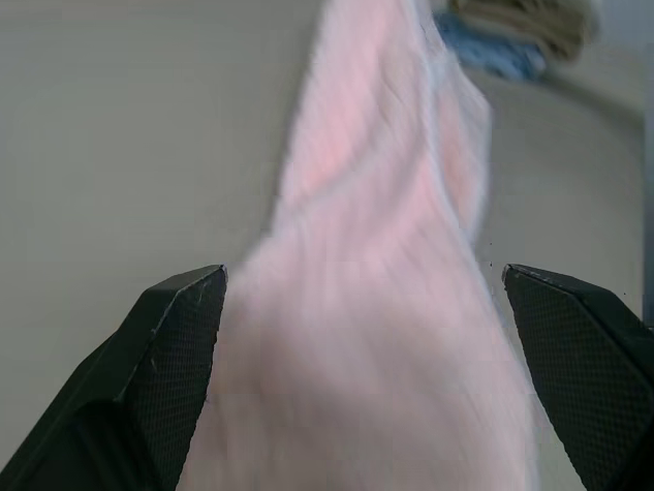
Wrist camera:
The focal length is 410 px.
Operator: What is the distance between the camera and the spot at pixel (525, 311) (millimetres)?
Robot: 94
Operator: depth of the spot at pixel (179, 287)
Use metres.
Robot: 0.078
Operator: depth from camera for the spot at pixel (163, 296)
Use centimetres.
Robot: 7.5
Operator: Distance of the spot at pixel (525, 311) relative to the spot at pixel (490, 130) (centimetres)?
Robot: 29.1
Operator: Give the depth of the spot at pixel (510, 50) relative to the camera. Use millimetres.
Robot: 451
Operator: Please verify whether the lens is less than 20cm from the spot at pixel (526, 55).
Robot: no
